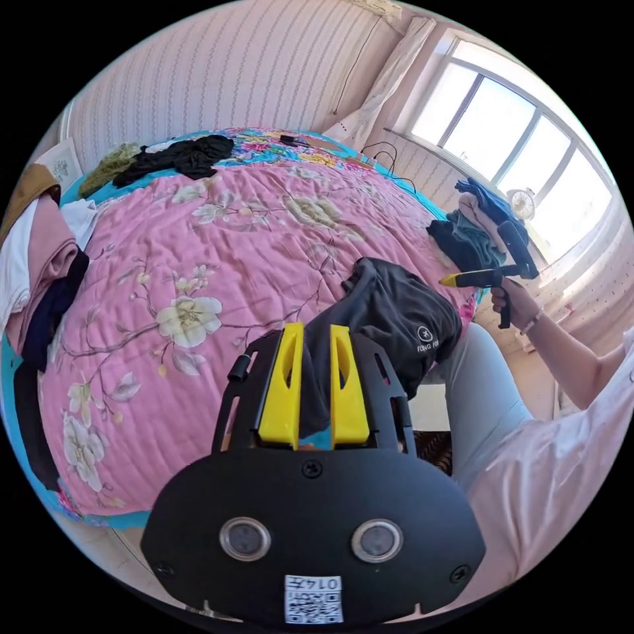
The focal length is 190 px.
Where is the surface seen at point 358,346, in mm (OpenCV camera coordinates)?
(21, 12, 101)

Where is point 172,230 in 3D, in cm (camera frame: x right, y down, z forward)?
(-31.2, -19.7, 28.8)

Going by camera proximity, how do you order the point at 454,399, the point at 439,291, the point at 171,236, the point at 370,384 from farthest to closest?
the point at 439,291 → the point at 454,399 → the point at 171,236 → the point at 370,384

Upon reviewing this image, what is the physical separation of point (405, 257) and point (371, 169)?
900mm

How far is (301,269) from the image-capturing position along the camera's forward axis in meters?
0.329

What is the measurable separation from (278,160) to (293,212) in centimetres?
47.2

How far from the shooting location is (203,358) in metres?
0.214

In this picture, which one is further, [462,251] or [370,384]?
[462,251]

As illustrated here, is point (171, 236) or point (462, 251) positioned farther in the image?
point (462, 251)

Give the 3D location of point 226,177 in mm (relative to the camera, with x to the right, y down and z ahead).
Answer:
(-280, -436, 412)

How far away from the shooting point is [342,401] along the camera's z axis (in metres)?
0.073

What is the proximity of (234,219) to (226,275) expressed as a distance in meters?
0.180

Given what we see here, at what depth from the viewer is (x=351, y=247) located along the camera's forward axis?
0.401 meters

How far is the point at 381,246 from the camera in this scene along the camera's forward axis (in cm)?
43.2

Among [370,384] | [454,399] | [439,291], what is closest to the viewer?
[370,384]

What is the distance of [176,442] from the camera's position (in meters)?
0.158

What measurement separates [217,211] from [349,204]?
39.1cm

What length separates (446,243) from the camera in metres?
0.541

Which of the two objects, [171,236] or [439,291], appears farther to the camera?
[439,291]

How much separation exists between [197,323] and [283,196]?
424 millimetres

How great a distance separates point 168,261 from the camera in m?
0.251

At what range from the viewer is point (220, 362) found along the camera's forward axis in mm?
220

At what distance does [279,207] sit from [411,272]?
1.225 feet
